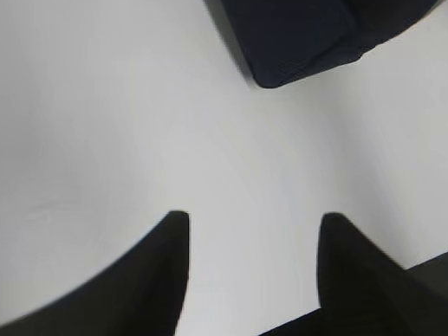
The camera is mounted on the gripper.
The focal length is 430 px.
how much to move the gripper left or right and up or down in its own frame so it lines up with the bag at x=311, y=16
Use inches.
right 1.8 in and up 1.7 in

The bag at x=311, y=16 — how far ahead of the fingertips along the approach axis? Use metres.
approximately 0.269 m

